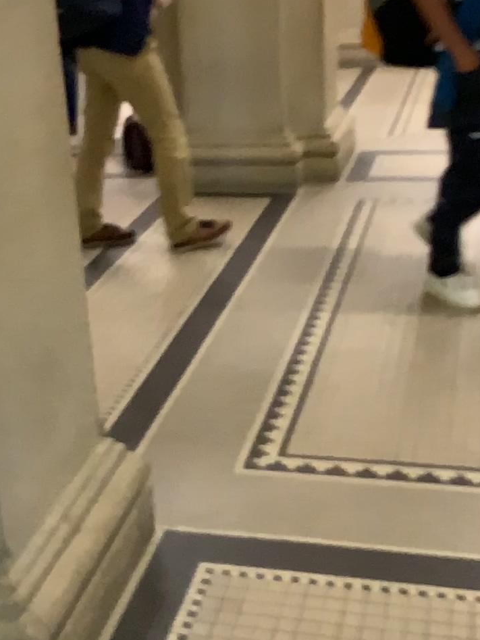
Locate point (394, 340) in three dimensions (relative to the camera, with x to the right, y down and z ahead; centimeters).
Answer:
(52, 7, 373)

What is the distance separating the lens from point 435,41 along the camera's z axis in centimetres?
367

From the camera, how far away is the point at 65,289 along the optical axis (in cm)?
228

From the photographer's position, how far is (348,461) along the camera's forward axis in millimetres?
2965

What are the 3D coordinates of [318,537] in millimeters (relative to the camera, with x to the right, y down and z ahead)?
(188, 524, 2633)

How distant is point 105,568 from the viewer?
2.36 metres

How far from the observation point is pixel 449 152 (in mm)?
3883

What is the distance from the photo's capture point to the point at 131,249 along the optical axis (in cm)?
478

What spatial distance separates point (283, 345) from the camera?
3731 millimetres

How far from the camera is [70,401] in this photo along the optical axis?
2335mm

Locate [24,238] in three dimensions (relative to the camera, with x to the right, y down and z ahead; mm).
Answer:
(-412, -155, 2072)

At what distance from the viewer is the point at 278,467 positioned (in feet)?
9.70
